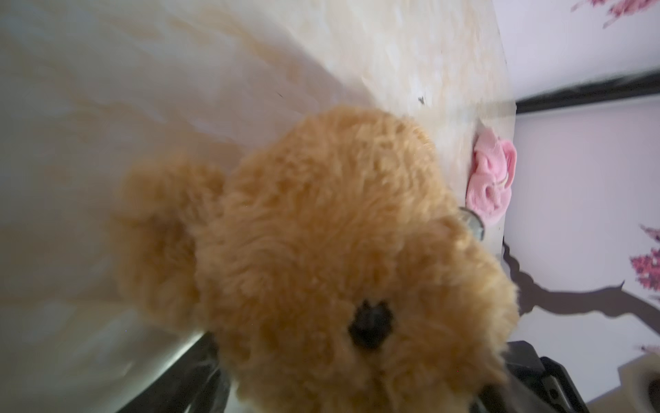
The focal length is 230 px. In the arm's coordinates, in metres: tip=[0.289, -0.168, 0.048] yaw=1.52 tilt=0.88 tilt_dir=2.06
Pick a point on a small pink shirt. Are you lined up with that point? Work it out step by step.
Small pink shirt: at (491, 182)
Going straight down, the gripper lands at: (272, 294)
Gap right in the picture ≈ 0.359 m
Gap up in the picture ≈ 0.053 m
Picture right, in the arm's axes = (cos(yaw), sin(yaw)) = (cos(1.52), sin(1.52)) = (0.051, 0.999)
Picture up, in the arm's axes = (-sin(yaw), cos(yaw)) = (-0.999, 0.051)
Move = gap right × picture right + gap up × picture up = 0.359 × (0.051, 0.999) + 0.053 × (-0.999, 0.051) = (-0.035, 0.361) m
Goal = tip + move = (0.289, -0.168) + (-0.035, 0.361) = (0.254, 0.193) m
Length of the move = √((-0.035)² + 0.361²) = 0.363 m
Lined up (within 0.02 m)? 0.363 ≥ 0.02, so no
